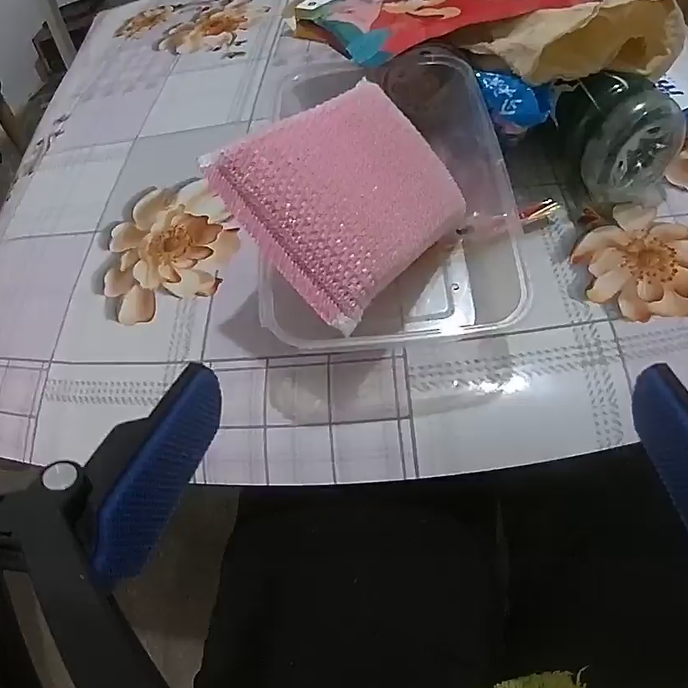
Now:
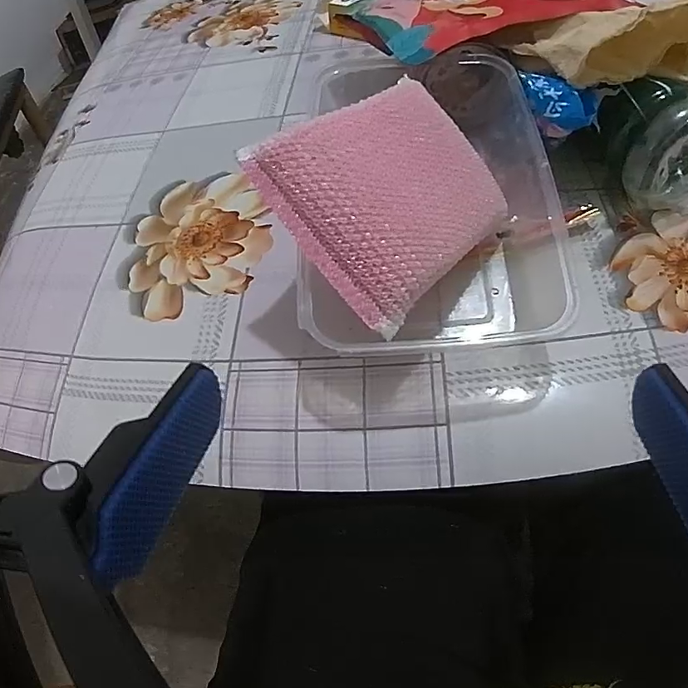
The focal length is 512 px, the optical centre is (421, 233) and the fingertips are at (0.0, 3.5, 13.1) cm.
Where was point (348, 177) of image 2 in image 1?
[305, 180]
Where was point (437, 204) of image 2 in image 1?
[393, 204]
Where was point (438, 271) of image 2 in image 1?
[394, 268]
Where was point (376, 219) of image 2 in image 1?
[332, 220]
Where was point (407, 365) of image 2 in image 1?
[370, 360]
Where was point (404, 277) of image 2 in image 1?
[359, 274]
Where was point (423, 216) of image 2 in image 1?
[379, 215]
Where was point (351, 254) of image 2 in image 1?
[308, 254]
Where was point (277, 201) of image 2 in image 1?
[238, 205]
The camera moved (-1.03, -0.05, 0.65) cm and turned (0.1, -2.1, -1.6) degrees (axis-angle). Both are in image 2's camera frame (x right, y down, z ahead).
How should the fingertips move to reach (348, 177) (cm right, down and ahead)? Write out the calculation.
In image 1: (305, 180)
Lens distortion: too large to triangulate
Estimated depth ≈ 19.3 cm
Right of the camera = (x - centre x) * depth / focal length = (348 - 421) * 19.3 / 512 = -2.8 cm
Down from the camera = (y - centre y) * depth / focal length = (177 - 233) * 19.3 / 512 = -2.1 cm
Offset = (right, down, depth) - fingertips = (-2.8, -2.1, 19.3) - (0.0, 3.5, 13.1) = (-2.8, -5.6, 6.2) cm
Between the fingers? no
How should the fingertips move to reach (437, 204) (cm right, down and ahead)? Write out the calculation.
In image 1: (393, 204)
Lens distortion: small
Corrected for the turn = (393, 204) rotated by (-0.1, 2.1, 1.6) degrees = (413, 204)
Shift in x = 413 - 437 = -24 px
Pixels from centre = 413 - 421 = -8 px
Depth = (focal length * move right - pixels from centre * move ahead) / shift = (512 * (-1.03) - (-8) * 0.65) / (-24) = (-527.36 - (-5.2)) / (-24) = -522.16 / (-24) = 21.8 cm
Right of the camera = (x - centre x) * depth / focal length = (437 - 421) * 21.8 / 512 = 0.7 cm
Down from the camera = (y - centre y) * depth / focal length = (204 - 233) * 21.8 / 512 = -1.2 cm
Offset = (right, down, depth) - fingertips = (0.7, -1.2, 21.8) - (0.0, 3.5, 13.1) = (0.7, -4.7, 8.7) cm
Between the fingers? no
